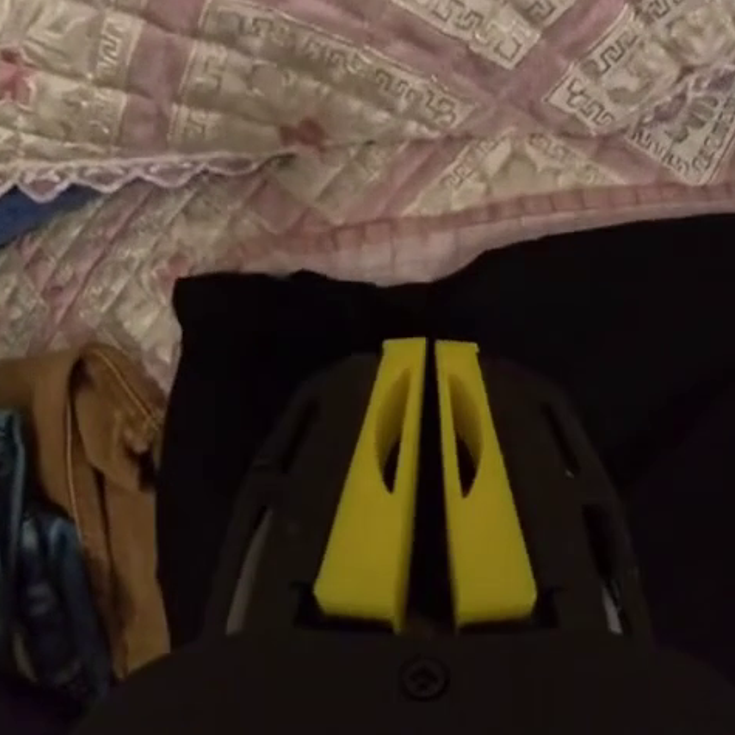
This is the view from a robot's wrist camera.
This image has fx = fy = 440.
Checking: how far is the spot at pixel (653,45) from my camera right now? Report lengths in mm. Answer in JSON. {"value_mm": 184}
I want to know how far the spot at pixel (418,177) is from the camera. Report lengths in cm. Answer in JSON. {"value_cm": 29.7}
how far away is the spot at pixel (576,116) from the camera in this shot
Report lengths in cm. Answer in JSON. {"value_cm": 24.2}
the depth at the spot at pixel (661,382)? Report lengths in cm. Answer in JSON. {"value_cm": 21.5}
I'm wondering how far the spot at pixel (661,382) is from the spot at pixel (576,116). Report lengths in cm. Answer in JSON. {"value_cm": 18.6}
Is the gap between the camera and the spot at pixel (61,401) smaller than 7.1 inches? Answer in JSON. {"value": false}
